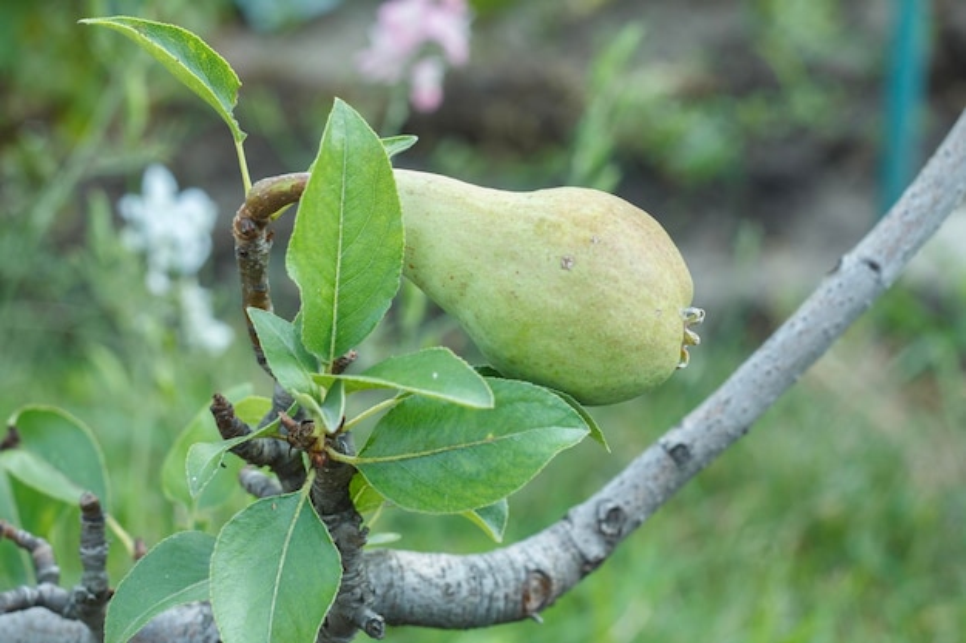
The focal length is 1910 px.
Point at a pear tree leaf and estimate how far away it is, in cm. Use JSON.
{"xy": [344, 238], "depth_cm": 48.0}
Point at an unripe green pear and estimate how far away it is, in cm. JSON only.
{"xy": [553, 284], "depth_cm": 47.3}
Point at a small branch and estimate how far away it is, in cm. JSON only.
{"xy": [261, 242], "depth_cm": 49.7}
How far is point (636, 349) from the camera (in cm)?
47.5
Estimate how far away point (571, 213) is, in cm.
48.1
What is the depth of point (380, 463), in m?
0.496
